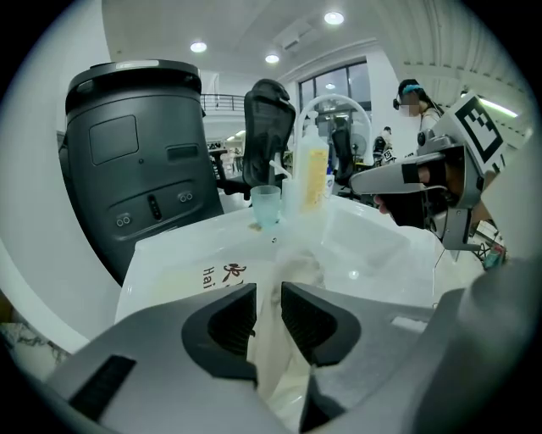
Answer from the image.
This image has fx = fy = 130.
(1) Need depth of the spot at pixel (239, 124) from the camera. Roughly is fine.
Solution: Approximately 486 centimeters
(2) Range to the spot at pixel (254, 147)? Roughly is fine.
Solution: Approximately 75 centimeters
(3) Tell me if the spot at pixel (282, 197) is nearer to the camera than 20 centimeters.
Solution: No
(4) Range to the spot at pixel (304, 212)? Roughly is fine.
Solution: Approximately 41 centimeters
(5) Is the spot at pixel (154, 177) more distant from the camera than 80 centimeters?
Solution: No
